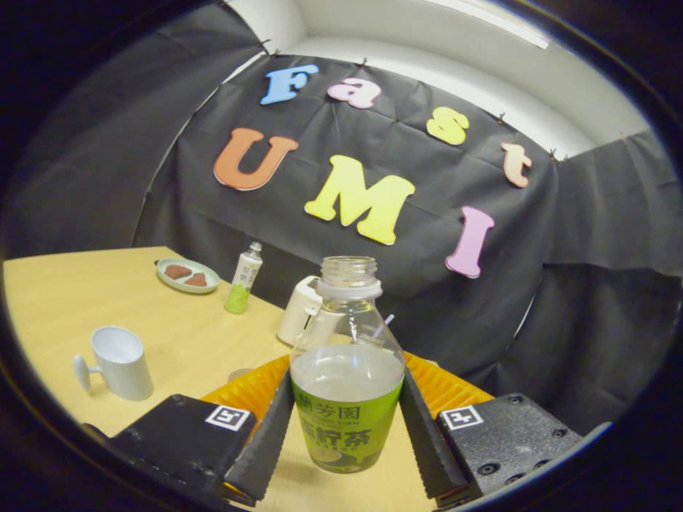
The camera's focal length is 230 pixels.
Operator: Looking at this photo, what's the depth of the spot at (430,333)? Report lengths in inches.
Robot: about 30.5 inches
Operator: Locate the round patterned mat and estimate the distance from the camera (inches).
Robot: There isn't a round patterned mat in this view.
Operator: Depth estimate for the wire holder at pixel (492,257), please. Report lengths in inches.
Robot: This photo doesn't show any wire holder.
Operator: Find a bottle and give the pixel.
Robot: (347,372)
